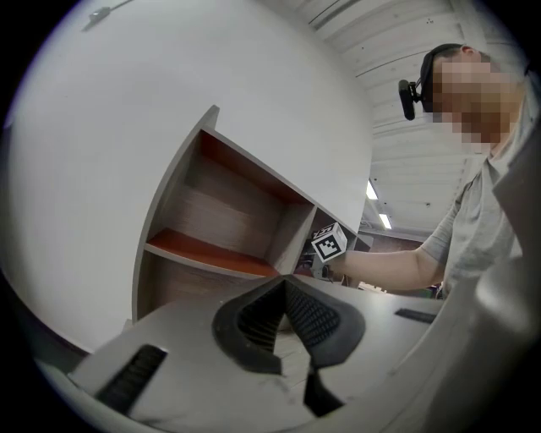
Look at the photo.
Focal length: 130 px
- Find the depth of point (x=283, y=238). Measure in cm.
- 37.2 cm.
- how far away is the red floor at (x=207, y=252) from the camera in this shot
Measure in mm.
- 251 mm.
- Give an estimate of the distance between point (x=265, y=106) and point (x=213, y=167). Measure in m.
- 0.282 m.
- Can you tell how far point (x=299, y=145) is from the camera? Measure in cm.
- 45.3 cm.
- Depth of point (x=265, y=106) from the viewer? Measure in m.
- 0.359 m.
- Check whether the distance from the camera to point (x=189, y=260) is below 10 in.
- Yes.
